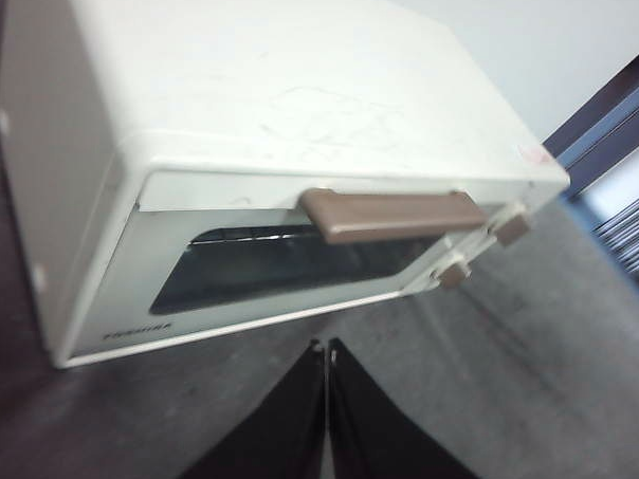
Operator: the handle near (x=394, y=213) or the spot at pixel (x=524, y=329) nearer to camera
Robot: The handle near (x=394, y=213) is nearer.
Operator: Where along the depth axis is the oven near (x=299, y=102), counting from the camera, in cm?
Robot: Somewhere near 23.9 centimeters.
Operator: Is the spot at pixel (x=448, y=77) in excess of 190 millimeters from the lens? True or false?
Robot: true
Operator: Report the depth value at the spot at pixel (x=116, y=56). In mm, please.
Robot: Approximately 189 millimeters.
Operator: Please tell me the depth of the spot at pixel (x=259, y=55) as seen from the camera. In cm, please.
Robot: Estimated at 24.6 centimeters.
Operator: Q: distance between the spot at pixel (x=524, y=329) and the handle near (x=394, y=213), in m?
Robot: Roughly 0.438 meters.
